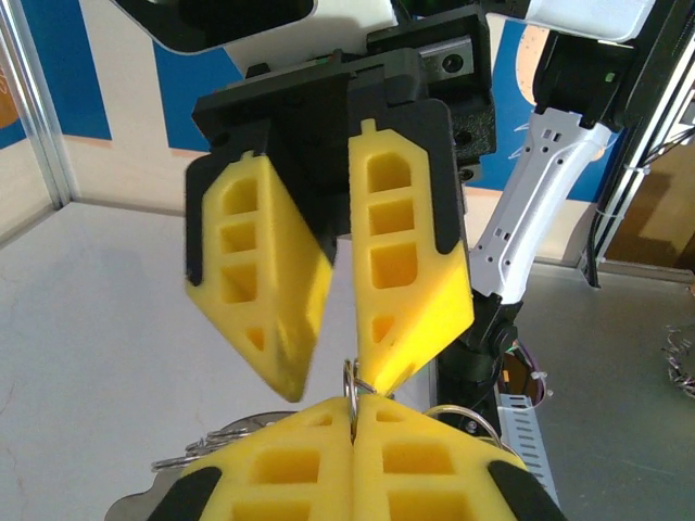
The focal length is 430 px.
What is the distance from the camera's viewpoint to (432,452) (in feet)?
0.234

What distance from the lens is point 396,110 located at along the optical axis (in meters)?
0.110

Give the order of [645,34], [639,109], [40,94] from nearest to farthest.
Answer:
[645,34]
[639,109]
[40,94]

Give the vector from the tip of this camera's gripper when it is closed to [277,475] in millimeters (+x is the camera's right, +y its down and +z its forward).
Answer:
(-14, 2, -21)

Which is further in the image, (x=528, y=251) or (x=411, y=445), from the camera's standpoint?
(x=528, y=251)

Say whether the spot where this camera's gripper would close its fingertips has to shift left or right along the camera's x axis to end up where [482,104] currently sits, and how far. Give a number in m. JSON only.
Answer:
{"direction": "right", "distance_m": 0.041}

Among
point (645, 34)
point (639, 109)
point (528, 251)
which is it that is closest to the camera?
point (645, 34)

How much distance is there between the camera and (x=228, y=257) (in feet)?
0.363

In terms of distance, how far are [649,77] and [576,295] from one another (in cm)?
44.1

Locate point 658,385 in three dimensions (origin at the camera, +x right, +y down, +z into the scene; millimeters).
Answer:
(413, 168, 563)

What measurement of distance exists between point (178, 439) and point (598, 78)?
1.764 ft

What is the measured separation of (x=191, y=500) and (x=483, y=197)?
754 mm

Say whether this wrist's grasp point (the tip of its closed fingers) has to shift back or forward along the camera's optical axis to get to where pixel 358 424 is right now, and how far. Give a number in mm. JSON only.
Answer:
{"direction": "back", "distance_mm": 17}

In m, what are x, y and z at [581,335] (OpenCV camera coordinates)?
(0.348, 0.114, 0.632)

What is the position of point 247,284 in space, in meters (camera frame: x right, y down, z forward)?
(-0.027, 0.007, 0.113)

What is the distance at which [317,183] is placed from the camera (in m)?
0.152

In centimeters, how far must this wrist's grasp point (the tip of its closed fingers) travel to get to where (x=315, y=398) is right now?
44.0

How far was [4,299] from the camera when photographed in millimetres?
611

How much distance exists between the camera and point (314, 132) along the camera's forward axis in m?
0.135

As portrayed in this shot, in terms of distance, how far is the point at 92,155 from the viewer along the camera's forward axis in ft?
2.688

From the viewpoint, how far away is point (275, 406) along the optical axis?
0.498 meters

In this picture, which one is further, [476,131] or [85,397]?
[85,397]

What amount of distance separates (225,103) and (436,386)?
0.479m

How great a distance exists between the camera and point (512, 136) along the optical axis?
0.680 meters

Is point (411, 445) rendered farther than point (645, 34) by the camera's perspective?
No

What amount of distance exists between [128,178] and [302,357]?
2.812ft

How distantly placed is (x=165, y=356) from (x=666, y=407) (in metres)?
0.639
